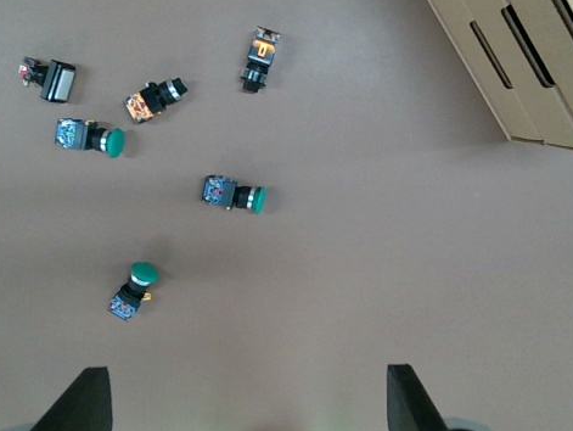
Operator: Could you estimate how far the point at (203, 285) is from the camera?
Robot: 66.7cm
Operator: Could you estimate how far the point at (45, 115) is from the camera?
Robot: 60.9cm
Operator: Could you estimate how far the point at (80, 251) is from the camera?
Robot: 65.3cm
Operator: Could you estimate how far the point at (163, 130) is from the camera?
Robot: 61.6cm
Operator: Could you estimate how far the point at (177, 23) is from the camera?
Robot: 58.6cm
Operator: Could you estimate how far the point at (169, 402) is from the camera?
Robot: 70.9cm
